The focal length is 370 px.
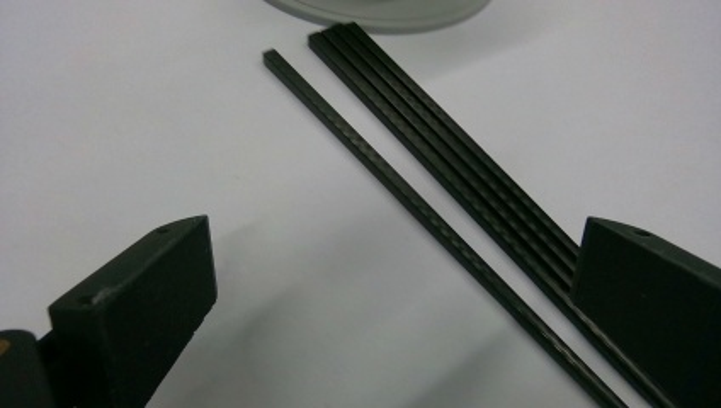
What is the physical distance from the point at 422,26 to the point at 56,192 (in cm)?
16.6

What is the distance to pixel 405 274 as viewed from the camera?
12.0 cm

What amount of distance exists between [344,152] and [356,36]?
63 mm

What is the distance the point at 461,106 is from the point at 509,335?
0.10 meters

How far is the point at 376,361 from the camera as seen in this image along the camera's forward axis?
0.11 meters

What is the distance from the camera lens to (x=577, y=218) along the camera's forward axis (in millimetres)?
137

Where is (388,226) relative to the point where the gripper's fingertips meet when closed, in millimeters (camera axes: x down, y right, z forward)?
(0, 0, 14)

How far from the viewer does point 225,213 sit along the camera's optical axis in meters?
0.12

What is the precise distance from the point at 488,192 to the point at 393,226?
38 mm

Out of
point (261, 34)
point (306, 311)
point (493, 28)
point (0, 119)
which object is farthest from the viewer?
point (493, 28)

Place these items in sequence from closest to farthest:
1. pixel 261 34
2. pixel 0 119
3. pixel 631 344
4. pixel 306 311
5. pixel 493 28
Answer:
pixel 631 344, pixel 306 311, pixel 0 119, pixel 261 34, pixel 493 28

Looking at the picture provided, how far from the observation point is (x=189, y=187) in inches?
5.03

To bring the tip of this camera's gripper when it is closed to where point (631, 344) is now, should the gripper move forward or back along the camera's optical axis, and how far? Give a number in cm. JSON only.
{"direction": "back", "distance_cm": 4.2}

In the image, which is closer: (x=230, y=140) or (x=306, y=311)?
(x=306, y=311)

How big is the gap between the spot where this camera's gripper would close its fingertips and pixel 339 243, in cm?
2.0

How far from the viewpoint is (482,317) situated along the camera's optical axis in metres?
0.12

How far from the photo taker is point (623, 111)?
16.9 centimetres

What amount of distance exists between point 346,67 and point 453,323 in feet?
0.37

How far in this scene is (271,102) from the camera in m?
0.15

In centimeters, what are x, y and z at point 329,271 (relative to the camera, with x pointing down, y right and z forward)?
(2.1, -1.0, 11.8)

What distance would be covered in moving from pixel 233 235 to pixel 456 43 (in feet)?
0.46

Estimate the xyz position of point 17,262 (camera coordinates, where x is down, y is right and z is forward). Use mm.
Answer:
(17, -103, 110)

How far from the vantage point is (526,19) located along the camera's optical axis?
199 mm

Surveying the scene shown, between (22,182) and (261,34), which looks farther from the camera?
(261,34)

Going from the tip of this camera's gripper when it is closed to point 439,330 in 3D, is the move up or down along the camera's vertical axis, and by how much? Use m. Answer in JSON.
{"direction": "down", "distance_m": 0.031}

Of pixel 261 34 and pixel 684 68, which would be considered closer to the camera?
pixel 261 34

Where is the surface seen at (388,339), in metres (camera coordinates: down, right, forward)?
(0.040, 0.008, 0.109)
